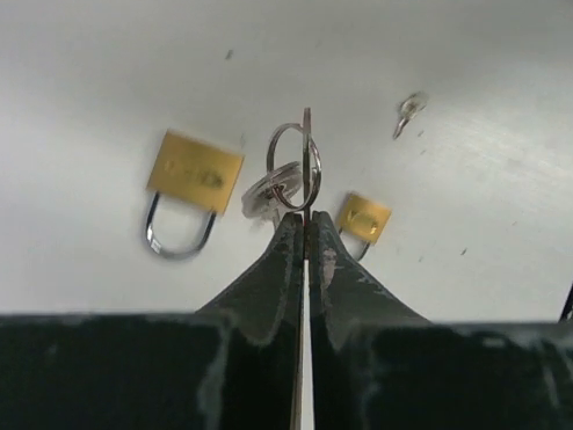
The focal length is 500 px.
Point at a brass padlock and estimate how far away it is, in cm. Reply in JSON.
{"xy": [195, 169], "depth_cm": 40.8}
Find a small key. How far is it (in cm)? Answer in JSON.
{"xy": [413, 104], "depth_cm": 42.8}
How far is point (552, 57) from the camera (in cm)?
43.3
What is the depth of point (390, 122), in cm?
42.8
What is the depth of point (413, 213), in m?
0.42
